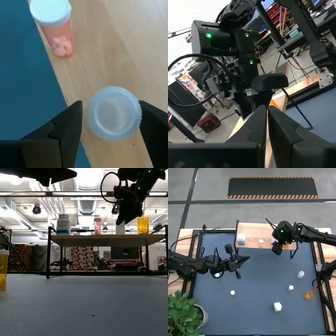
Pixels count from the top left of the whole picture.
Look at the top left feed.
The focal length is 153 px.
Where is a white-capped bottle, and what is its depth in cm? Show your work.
Location: (114, 113)
Edges: (114, 86), (114, 141)
Size in pixels = 141 - 86 = 55 px
True size ≈ 3.3 cm
Distance = focal length * true size / size in pixels = 153 * 3.3 / 55 = 9.2 cm
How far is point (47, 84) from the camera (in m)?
0.298
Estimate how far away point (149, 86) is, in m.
0.153
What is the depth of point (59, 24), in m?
0.104
